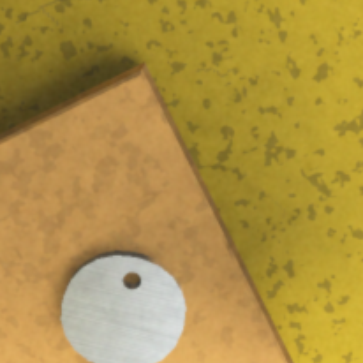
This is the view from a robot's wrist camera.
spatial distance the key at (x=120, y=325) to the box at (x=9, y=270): 3 centimetres.
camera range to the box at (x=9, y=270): 13 centimetres.
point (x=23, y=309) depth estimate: 14 centimetres.
